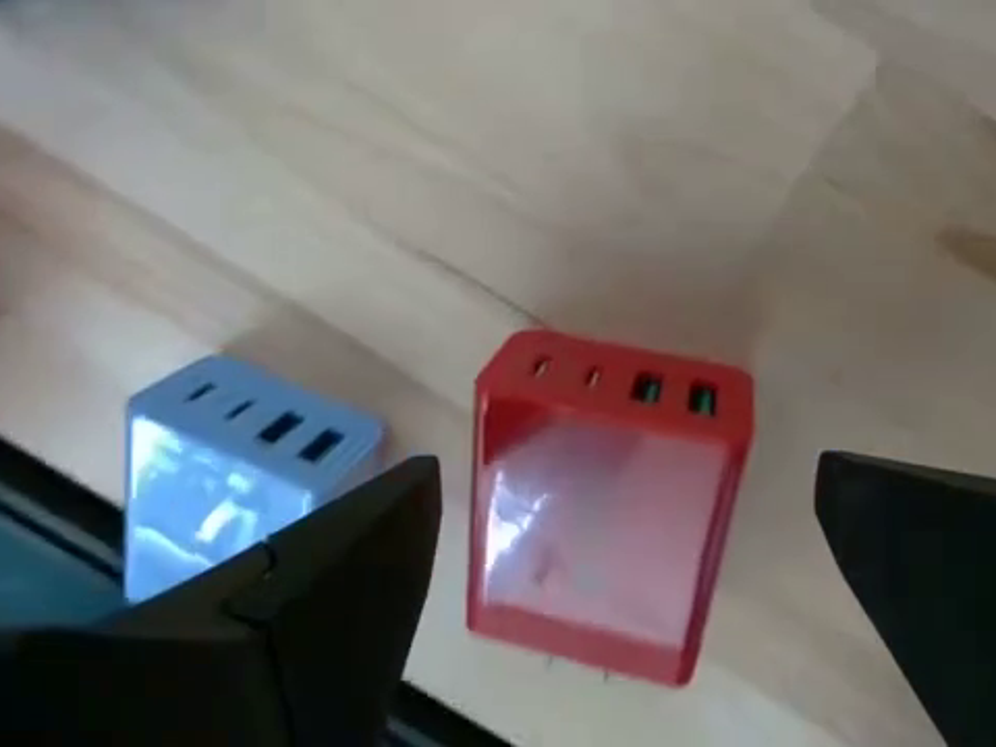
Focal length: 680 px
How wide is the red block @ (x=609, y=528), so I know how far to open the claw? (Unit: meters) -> It's about 0.044 meters across.
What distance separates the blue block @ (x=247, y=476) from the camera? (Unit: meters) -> 0.130 meters.
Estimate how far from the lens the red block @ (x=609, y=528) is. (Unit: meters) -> 0.113 meters, roughly.
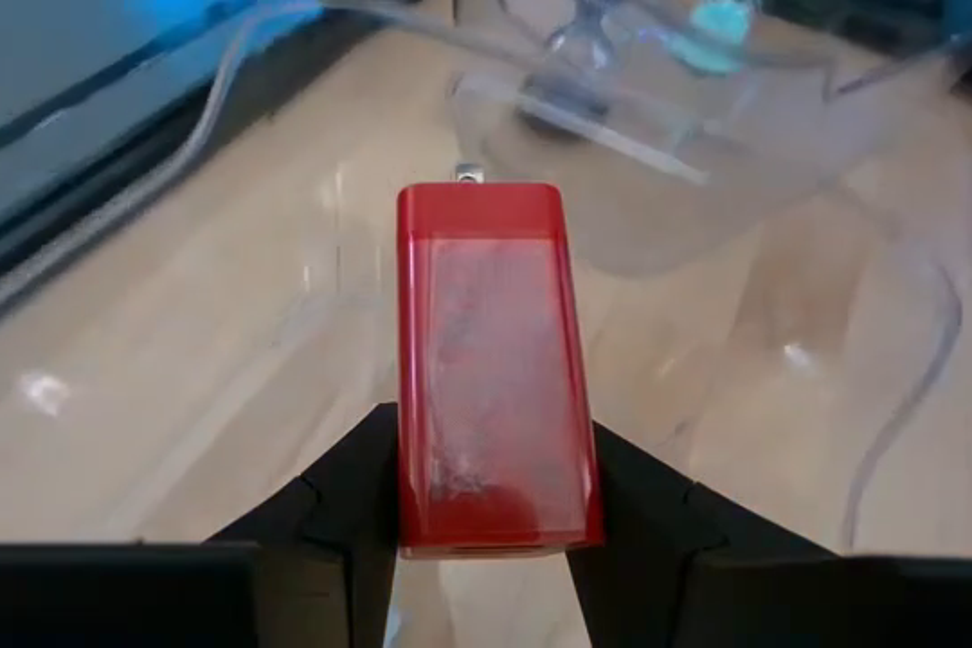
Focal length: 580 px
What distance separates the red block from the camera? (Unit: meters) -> 0.081 meters.
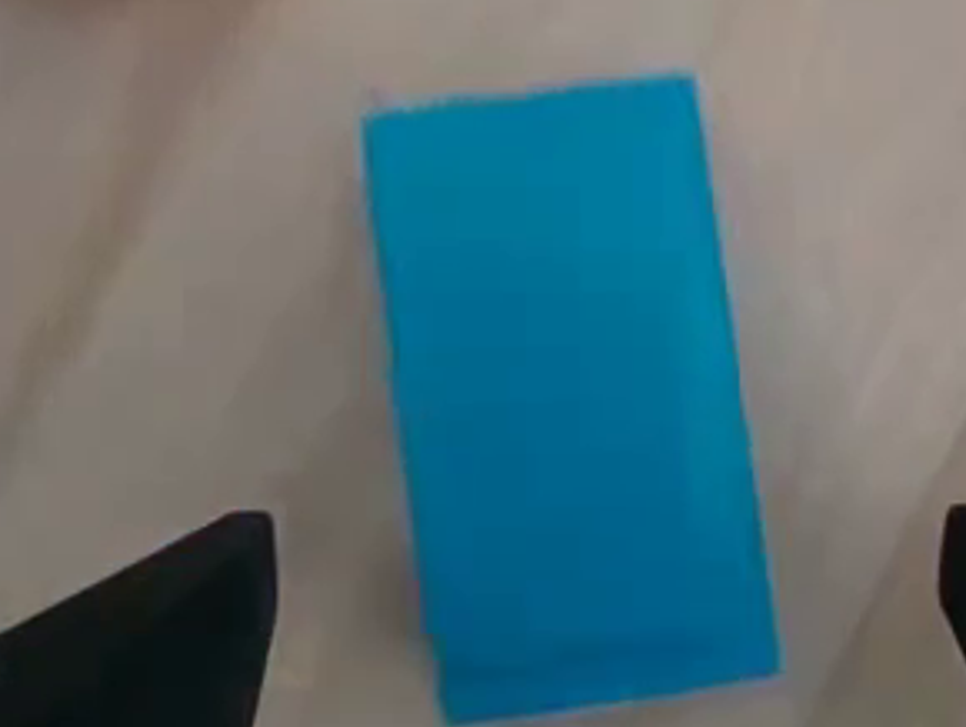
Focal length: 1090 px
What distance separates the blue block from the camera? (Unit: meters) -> 0.109 meters.
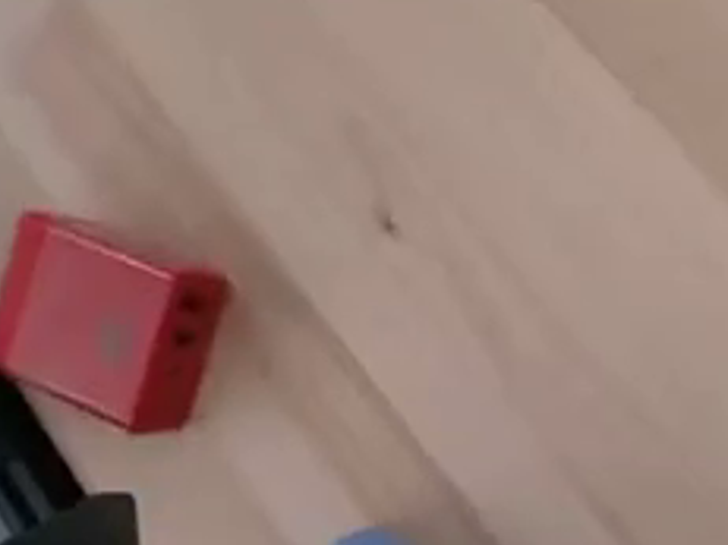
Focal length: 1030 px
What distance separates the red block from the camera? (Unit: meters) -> 0.270 meters.
